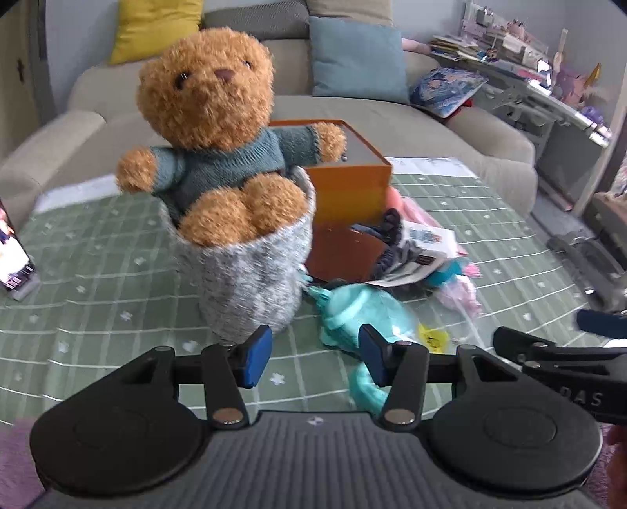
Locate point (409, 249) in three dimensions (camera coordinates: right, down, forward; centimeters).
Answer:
(13.5, -1.8, 40.3)

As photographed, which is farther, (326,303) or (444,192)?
(444,192)

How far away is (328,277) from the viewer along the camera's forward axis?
1.191 feet

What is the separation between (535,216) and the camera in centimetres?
135.3

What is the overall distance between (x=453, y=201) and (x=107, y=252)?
65.8 cm

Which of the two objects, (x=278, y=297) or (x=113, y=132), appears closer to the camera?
(x=278, y=297)

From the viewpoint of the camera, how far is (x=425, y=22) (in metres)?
1.106

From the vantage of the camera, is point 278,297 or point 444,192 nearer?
point 278,297

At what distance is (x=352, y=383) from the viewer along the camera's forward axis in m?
0.269

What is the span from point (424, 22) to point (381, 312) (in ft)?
5.467

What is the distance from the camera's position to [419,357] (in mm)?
86

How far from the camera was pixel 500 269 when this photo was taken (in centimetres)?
42.1

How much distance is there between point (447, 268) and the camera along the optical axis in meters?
0.342

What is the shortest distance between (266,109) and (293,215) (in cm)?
9.5

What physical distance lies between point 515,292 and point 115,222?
688 millimetres

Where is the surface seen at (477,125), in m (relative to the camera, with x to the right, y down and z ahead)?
(0.635, -0.532, 0.925)

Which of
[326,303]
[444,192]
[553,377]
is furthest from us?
[444,192]

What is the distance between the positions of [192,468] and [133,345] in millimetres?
313

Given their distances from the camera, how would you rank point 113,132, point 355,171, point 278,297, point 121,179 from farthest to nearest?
point 113,132 → point 355,171 → point 278,297 → point 121,179

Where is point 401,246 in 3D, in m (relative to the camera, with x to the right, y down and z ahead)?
(0.127, -0.022, 0.415)

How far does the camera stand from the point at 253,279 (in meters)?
0.218

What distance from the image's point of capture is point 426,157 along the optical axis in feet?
2.459

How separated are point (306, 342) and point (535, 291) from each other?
0.395 metres
